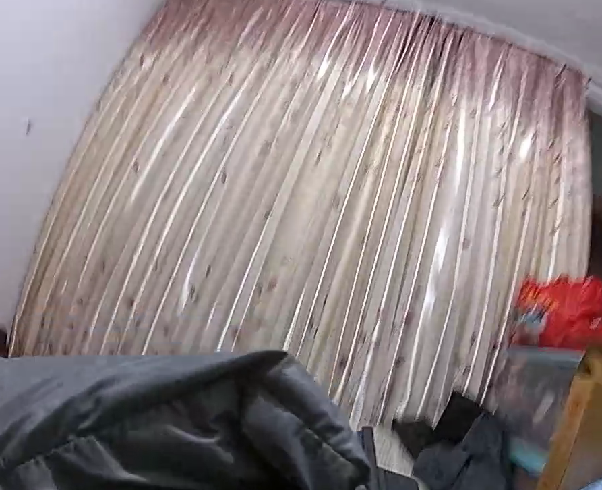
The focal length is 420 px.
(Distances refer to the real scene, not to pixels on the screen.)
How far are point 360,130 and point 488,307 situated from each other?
0.821 m

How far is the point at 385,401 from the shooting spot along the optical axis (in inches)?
50.40

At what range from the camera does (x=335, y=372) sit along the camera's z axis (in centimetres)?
132.0

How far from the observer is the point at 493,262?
1.385m

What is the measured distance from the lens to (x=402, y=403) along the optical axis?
4.177 ft

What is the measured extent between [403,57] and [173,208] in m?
1.157

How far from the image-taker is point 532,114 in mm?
1564

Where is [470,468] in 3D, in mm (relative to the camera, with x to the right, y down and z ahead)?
(428, 554, 868)

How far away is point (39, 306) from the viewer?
57.58 inches

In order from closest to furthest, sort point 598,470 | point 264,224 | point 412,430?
point 598,470
point 412,430
point 264,224

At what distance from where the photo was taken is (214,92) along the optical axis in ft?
5.525

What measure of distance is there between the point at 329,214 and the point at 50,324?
119.0 centimetres

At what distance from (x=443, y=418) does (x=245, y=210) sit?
0.993 metres

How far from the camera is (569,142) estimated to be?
1.519 metres

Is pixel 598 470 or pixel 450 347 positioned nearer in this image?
pixel 598 470

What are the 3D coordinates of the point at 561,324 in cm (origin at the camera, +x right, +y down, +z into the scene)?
(72.2, 19.0, 96.7)

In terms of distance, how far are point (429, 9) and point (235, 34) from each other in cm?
93.8

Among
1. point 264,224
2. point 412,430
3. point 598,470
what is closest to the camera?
point 598,470

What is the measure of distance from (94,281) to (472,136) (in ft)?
5.210

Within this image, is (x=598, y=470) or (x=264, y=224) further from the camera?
(x=264, y=224)

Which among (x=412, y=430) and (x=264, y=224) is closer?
(x=412, y=430)

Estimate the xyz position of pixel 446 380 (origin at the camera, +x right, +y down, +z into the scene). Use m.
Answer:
(0.494, 0.448, 1.282)

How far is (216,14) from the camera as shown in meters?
1.857
